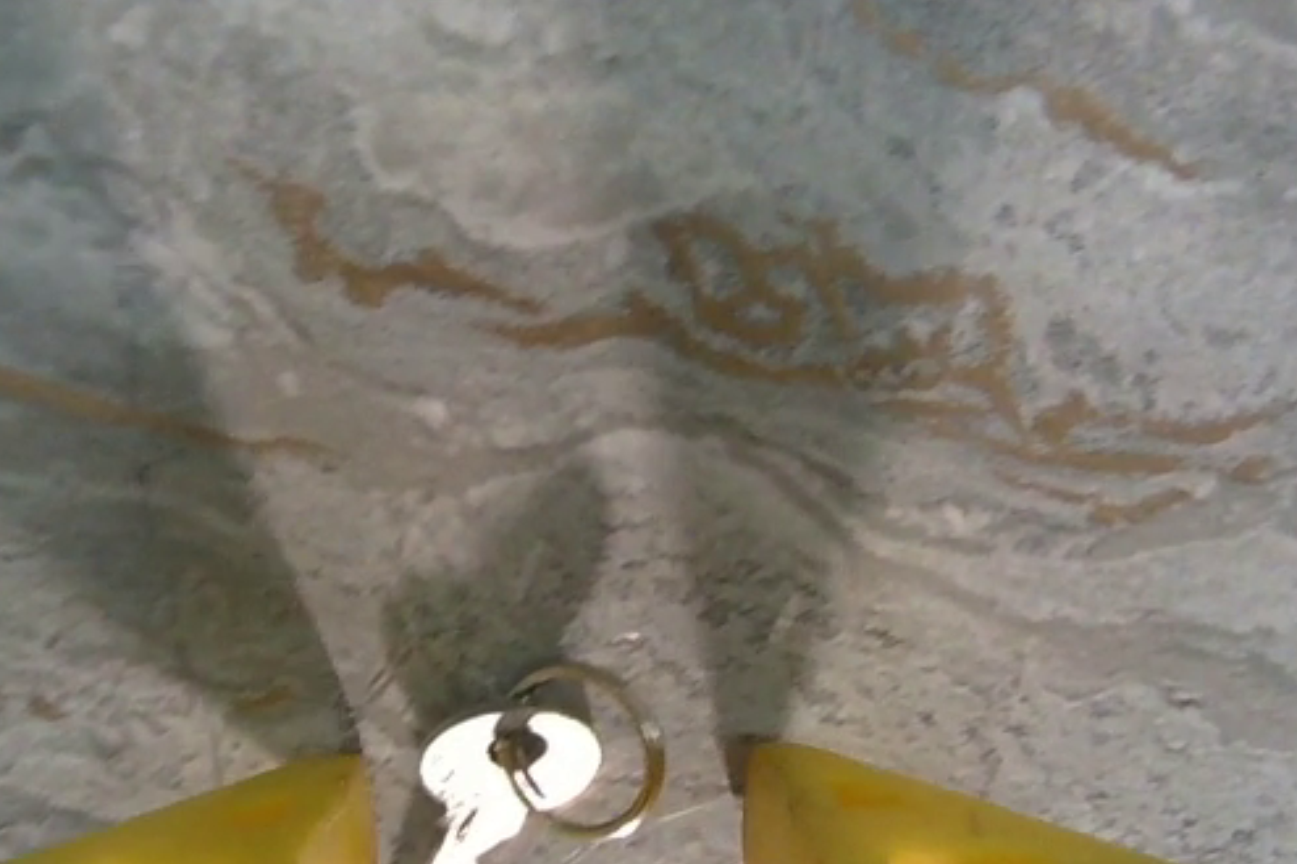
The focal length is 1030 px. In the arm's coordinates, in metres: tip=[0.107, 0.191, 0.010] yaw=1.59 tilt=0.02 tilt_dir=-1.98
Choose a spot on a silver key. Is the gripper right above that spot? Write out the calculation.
Silver key: pixel (484, 794)
Going straight down, the gripper lands at: (563, 801)
Error right in the picture ≈ -0.007 m
Error up in the picture ≈ 0.002 m
Picture right, in the arm's axes = (cos(yaw), sin(yaw)) = (cos(1.59), sin(1.59)) = (-0.019, 1.000)
Picture up, in the arm's axes = (-sin(yaw), cos(yaw)) = (-1.000, -0.019)
Move = error right × picture right + error up × picture up = -0.007 × (-0.019, 1.000) + 0.002 × (-1.000, -0.019) = (-0.002, -0.007) m
Goal = tip + move = (0.107, 0.191) + (-0.002, -0.007) = (0.105, 0.184) m
Distance to move = √((-0.002)² + (-0.007)²) = 0.007 m
Lined up (within 0.02 m)? 0.007 < 0.02, so yes
